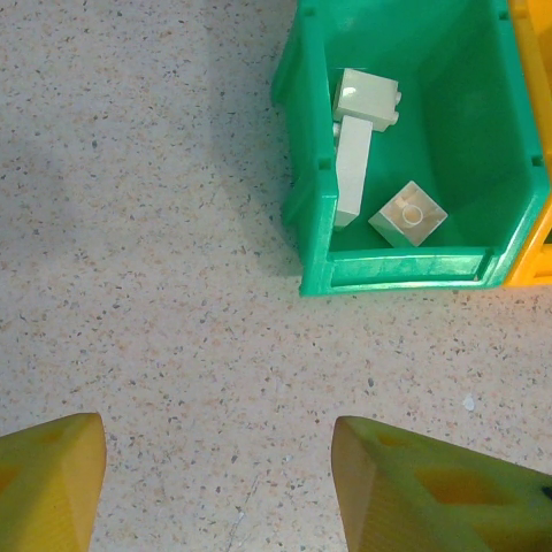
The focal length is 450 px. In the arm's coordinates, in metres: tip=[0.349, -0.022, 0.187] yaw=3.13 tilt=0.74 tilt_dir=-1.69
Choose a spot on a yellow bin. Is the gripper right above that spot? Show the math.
Yellow bin: pixel (547, 23)
Going straight down, the gripper lands at: (188, 411)
Error right in the picture ≈ 0.229 m
Error up in the picture ≈ 0.247 m
Picture right, in the arm's axes = (cos(yaw), sin(yaw)) = (cos(3.13), sin(3.13)) = (-1.000, 0.012)
Picture up, in the arm's axes = (-sin(yaw), cos(yaw)) = (-0.012, -1.000)
Move = error right * picture right + error up * picture up = 0.229 * (-1.000, 0.012) + 0.247 * (-0.012, -1.000) = (-0.232, -0.244) m
New position = tip + move = (0.349, -0.022) + (-0.232, -0.244) = (0.117, -0.266) m
Length of the move = sqrt((-0.232)^2 + (-0.244)^2) = 0.337 m
Lined up (within 0.02 m)? 0.337 >= 0.02, so no
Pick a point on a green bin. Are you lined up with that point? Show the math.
Green bin: pixel (462, 138)
Going straight down, the gripper lands at: (188, 411)
Error right in the picture ≈ 0.167 m
Error up in the picture ≈ 0.165 m
Picture right, in the arm's axes = (cos(yaw), sin(yaw)) = (cos(3.13), sin(3.13)) = (-1.000, 0.012)
Picture up, in the arm's axes = (-sin(yaw), cos(yaw)) = (-0.012, -1.000)
Move = error right * picture right + error up * picture up = 0.167 * (-1.000, 0.012) + 0.165 * (-0.012, -1.000) = (-0.169, -0.163) m
New position = tip + move = (0.349, -0.022) + (-0.169, -0.163) = (0.180, -0.185) m
Length of the move = sqrt((-0.169)^2 + (-0.163)^2) = 0.235 m
Lined up (within 0.02 m)? 0.235 >= 0.02, so no
